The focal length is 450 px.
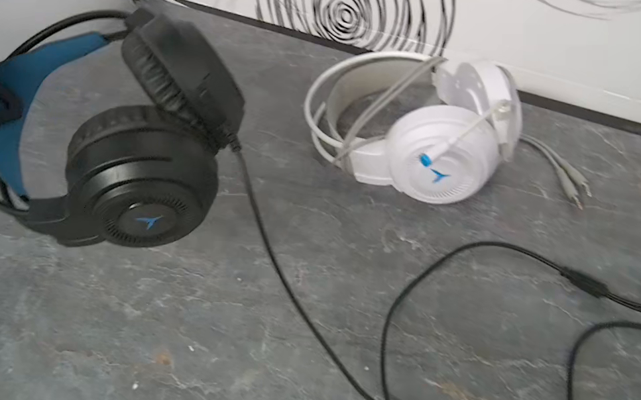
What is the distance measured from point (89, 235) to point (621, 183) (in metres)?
0.472

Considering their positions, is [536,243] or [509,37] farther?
[509,37]

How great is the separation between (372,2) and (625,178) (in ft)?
1.159

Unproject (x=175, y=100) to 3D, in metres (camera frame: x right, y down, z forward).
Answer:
(-0.090, -0.057, 0.263)

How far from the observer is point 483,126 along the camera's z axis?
39.0 centimetres

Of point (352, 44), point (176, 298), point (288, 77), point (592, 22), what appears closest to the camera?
point (176, 298)

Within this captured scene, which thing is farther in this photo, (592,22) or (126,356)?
(592,22)

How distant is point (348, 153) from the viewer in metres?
0.440

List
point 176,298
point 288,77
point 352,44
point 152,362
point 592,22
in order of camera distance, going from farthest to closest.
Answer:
point 352,44 > point 288,77 > point 592,22 > point 176,298 > point 152,362

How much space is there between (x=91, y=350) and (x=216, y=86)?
0.267 meters

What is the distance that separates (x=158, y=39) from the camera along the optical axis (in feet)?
0.844

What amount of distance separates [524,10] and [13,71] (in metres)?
0.515

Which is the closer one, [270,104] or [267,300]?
[267,300]

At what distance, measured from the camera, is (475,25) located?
0.553 meters

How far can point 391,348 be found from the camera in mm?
375

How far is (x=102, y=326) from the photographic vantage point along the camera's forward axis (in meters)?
0.399

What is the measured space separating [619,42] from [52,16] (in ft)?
2.618

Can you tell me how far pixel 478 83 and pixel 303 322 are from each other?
258mm

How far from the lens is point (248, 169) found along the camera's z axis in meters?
0.502

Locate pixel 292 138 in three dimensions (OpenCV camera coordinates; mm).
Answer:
(-37, -69, 526)

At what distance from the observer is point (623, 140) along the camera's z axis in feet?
1.596

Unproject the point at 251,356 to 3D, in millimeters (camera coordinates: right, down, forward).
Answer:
(-61, 124, 376)

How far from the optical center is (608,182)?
45.8 centimetres
